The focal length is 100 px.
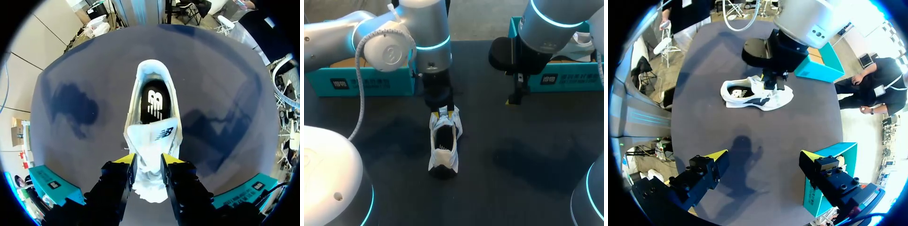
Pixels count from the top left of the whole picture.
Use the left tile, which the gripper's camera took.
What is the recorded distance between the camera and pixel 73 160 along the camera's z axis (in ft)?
0.801

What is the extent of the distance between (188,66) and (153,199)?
1.124 feet

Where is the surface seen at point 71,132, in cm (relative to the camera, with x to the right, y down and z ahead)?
(-26.5, 6.0, 25.5)

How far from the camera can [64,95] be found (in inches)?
10.89

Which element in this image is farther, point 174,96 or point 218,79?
point 218,79

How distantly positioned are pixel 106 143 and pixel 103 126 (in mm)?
47

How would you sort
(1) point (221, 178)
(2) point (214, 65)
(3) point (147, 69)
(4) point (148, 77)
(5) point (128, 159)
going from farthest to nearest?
1. (2) point (214, 65)
2. (1) point (221, 178)
3. (4) point (148, 77)
4. (3) point (147, 69)
5. (5) point (128, 159)

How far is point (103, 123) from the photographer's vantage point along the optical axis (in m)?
0.246

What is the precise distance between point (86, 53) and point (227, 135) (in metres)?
0.580

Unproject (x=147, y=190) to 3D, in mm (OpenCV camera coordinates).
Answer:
(-4, 151, 158)

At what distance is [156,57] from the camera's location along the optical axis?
0.253 meters

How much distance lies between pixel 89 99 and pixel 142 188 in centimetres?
27.8

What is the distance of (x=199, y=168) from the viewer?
0.207m

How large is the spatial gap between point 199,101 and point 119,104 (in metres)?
0.205

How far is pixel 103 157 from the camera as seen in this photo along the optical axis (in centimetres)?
23.5

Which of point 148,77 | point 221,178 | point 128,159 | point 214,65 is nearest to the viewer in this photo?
point 128,159

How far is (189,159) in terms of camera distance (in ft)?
0.701

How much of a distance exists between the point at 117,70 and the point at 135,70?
0.055m

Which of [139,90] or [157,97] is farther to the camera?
[157,97]

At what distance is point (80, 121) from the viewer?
25.5cm

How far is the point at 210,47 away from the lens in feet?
0.797

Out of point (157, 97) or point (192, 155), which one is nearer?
point (157, 97)

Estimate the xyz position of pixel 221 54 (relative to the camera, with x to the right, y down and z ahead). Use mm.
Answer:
(262, -220, 236)
